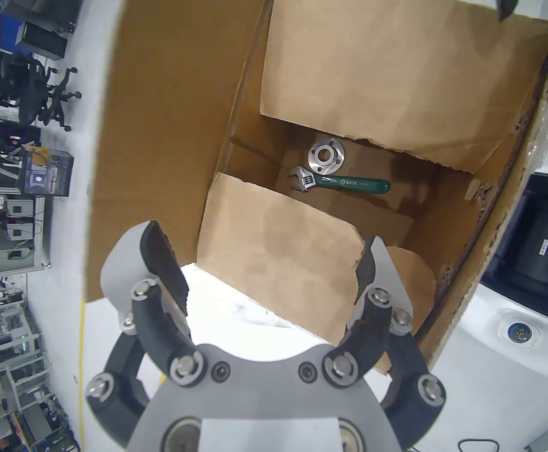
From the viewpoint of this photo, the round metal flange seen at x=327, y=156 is 32 cm away.
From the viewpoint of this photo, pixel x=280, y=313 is 22 cm away.
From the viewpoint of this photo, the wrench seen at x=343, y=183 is 32 cm away.
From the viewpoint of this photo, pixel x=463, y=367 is 70 cm away.
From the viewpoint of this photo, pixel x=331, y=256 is 19 cm away.
